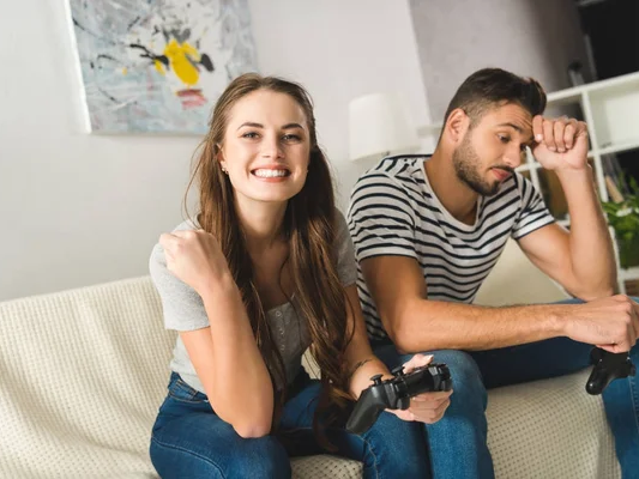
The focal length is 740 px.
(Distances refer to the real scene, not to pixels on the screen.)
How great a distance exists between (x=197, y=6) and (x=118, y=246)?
832mm

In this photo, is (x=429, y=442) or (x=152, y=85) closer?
(x=429, y=442)

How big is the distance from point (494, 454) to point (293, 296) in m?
0.44

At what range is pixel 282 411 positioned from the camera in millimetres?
1199

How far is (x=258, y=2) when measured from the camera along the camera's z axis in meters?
2.66

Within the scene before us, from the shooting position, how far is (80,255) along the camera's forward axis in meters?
1.99

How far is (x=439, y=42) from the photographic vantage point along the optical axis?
133 inches

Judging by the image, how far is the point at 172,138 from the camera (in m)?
2.28

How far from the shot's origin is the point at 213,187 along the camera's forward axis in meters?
1.23

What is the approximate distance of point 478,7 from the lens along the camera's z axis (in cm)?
354

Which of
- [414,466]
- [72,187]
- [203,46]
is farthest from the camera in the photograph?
[203,46]

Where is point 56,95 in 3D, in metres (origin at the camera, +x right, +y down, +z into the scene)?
(-0.70, -0.38, 1.97)

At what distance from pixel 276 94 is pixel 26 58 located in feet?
3.31

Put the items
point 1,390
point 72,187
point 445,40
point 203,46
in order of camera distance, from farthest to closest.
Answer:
point 445,40 > point 203,46 > point 72,187 > point 1,390

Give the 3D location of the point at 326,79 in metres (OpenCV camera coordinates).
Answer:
(0.03, -0.63, 2.93)

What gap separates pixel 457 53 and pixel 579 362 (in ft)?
7.33

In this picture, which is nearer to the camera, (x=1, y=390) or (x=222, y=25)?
(x=1, y=390)

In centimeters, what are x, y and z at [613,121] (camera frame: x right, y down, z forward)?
(134, -54, 337)

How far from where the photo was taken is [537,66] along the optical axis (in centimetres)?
382

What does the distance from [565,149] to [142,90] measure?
1.21 m

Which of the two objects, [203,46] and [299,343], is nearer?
[299,343]

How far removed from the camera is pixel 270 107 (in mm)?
1202

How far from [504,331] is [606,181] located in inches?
84.9
